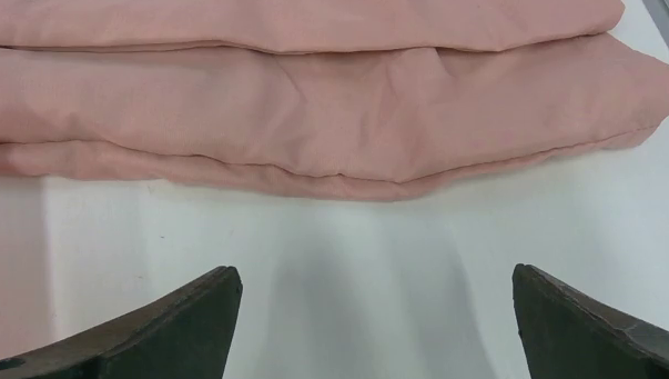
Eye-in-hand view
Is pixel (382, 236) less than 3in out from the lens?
No.
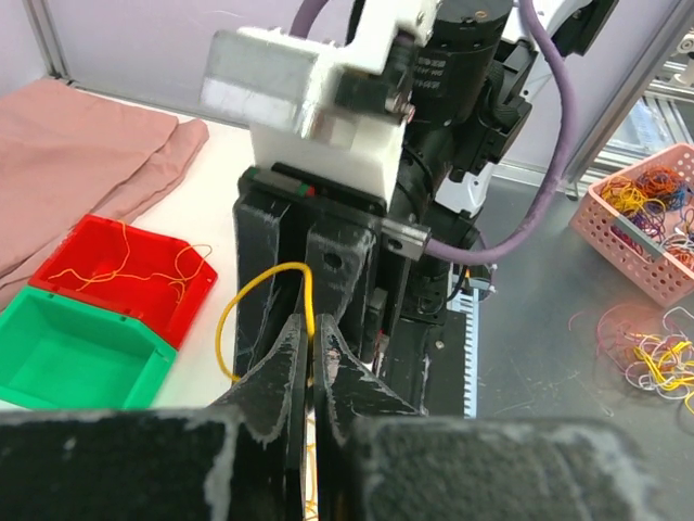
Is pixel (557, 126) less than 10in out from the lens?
No.
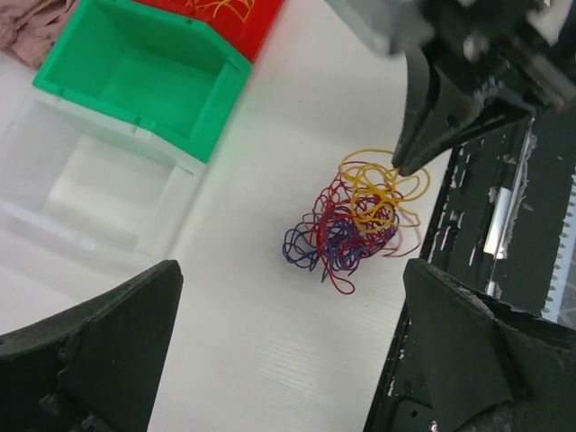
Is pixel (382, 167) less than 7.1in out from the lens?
No.
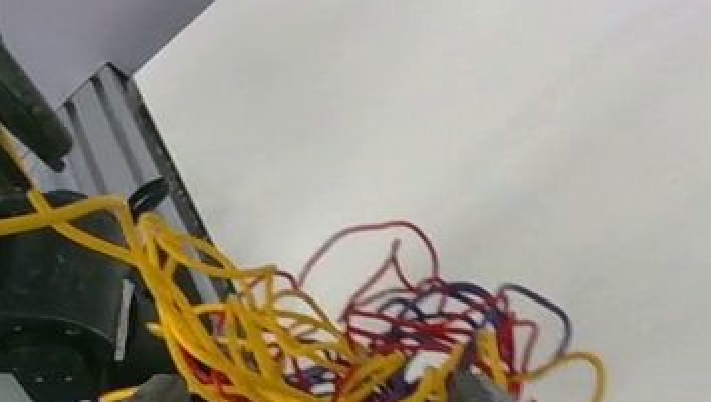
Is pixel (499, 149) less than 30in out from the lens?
Yes.
